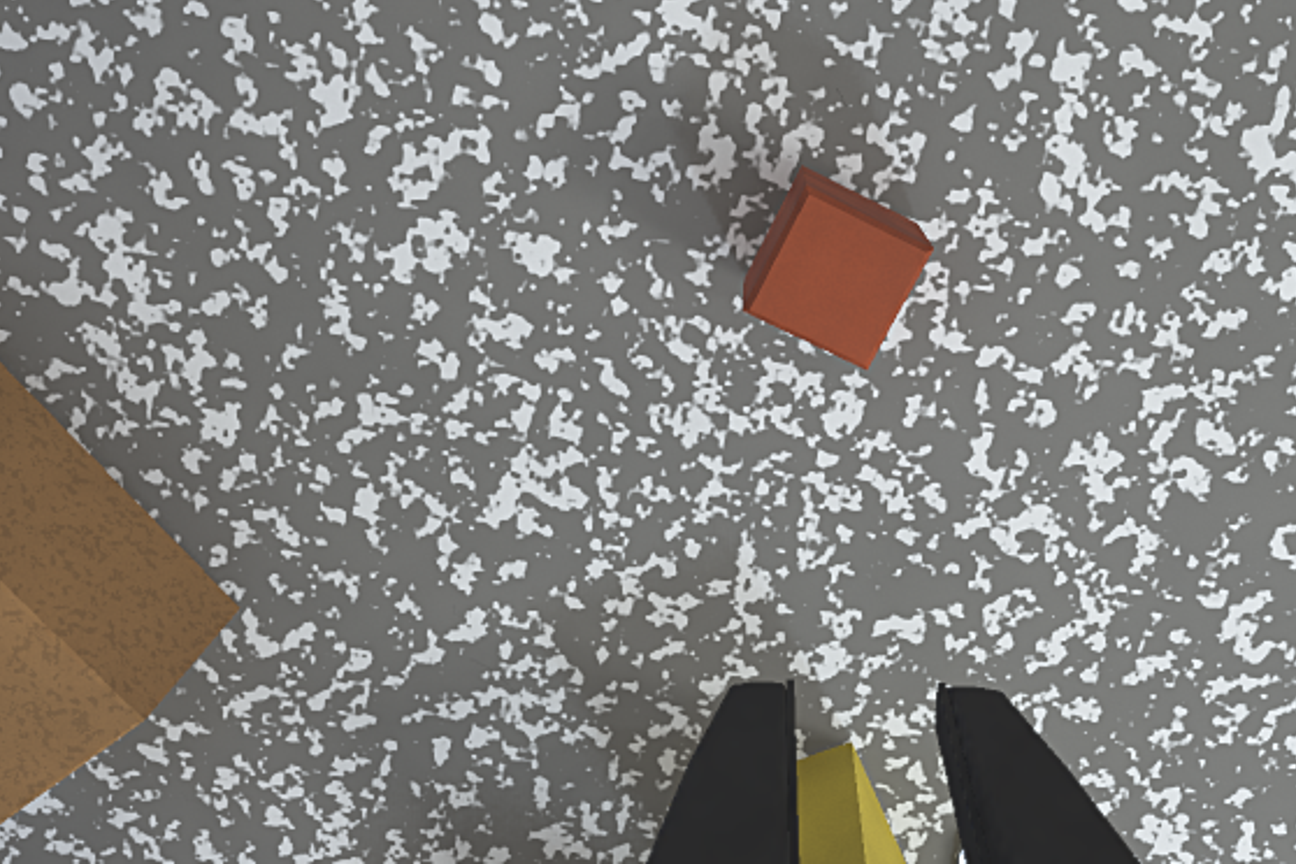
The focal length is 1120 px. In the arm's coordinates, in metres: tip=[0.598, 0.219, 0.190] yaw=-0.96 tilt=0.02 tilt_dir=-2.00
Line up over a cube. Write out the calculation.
Cube: at (834, 268)
Spot straight below the gripper: (806, 288)
Error right in the picture ≈ 0.006 m
Error up in the picture ≈ 0.005 m
Picture right, in the arm's axes = (cos(yaw), sin(yaw)) = (cos(-0.96), sin(-0.96)) = (0.574, -0.819)
Picture up, in the arm's axes = (-sin(yaw), cos(yaw)) = (0.819, 0.574)
Move = error right × picture right + error up × picture up = 0.006 × (0.574, -0.819) + 0.005 × (0.819, 0.574) = (0.008, -0.002) m
Target = tip + move = (0.598, 0.219) + (0.008, -0.002) = (0.606, 0.217) m
Length of the move = √(0.008² + (-0.002)²) = 0.008 m
Already lined up (within 0.02 m)? 0.008 < 0.02, so yes
